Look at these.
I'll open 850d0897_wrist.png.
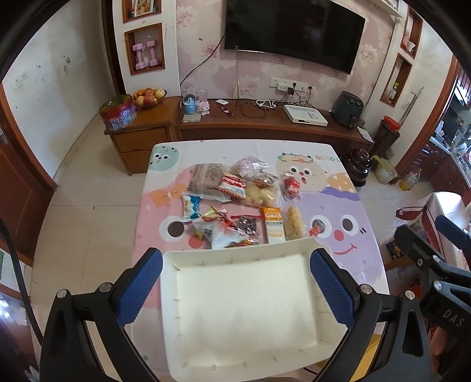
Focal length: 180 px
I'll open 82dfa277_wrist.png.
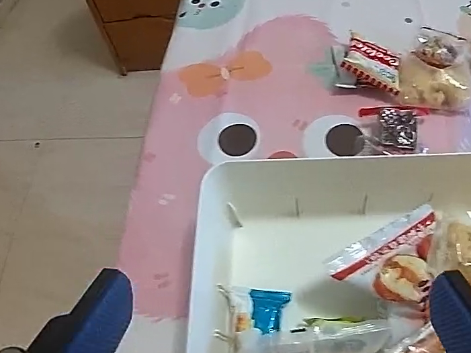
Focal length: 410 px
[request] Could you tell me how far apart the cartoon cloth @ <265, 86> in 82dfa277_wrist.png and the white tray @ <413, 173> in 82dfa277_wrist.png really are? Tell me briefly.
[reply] Straight line: 0.215 metres.
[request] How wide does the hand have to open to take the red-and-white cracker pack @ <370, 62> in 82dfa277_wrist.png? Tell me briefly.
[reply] Somewhere near 0.061 metres.
